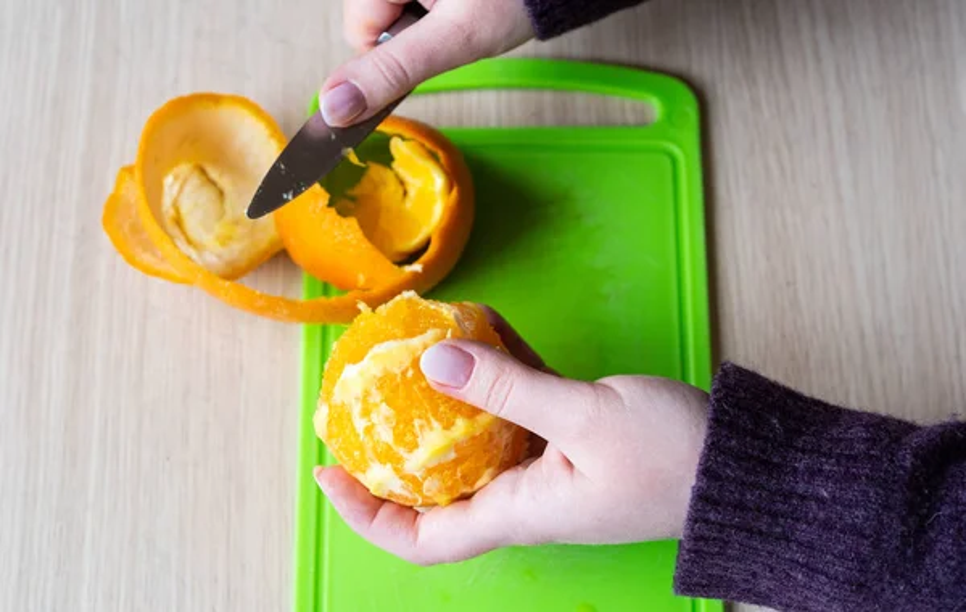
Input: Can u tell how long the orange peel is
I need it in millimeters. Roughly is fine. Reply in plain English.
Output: Physically, the orange peel is about 130 mm in length.
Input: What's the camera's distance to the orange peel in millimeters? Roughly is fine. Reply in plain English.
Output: The orange peel lies at roughly 548 mm from the camera.
